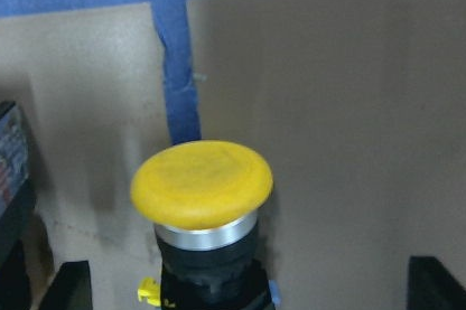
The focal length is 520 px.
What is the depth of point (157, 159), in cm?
14.9
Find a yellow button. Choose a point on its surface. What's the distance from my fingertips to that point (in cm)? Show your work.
Where the fingertips would meet: pixel (244, 270), depth ≈ 16.0 cm
Yellow button: pixel (203, 184), depth ≈ 13.7 cm
Ahead = object depth - fingertip depth = 13.7 - 16.0 = -2.3 cm
Right of the fingertips ≈ -1.3 cm
Down from the fingertips ≈ -3.1 cm
Distance = sqrt(ahead^2 + right^2 + down^2) = sqrt((-2.3)^2 + (-1.3)^2 + (-3.1)^2) = 4.1 cm
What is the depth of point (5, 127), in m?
0.14
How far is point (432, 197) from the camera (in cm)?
16.9
